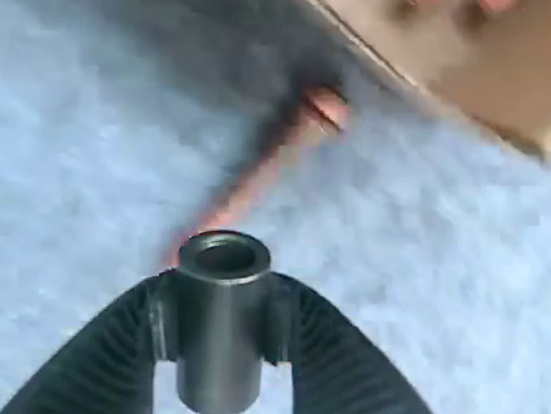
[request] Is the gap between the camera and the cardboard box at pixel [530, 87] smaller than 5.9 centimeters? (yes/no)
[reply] No.
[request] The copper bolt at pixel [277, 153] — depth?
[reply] Somewhere near 15.9 centimeters.
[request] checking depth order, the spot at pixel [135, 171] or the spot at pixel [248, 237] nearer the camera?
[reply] I'd say the spot at pixel [248, 237].
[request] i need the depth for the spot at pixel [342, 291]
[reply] That's 18.0 centimeters.
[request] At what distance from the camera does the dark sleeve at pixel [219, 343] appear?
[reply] Roughly 11.3 centimeters from the viewpoint.
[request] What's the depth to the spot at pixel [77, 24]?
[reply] Approximately 15.8 centimeters.
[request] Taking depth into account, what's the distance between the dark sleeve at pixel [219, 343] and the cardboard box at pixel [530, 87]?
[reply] They're about 8.5 centimeters apart.
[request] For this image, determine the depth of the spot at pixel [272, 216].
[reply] I'd say 17.1 centimeters.
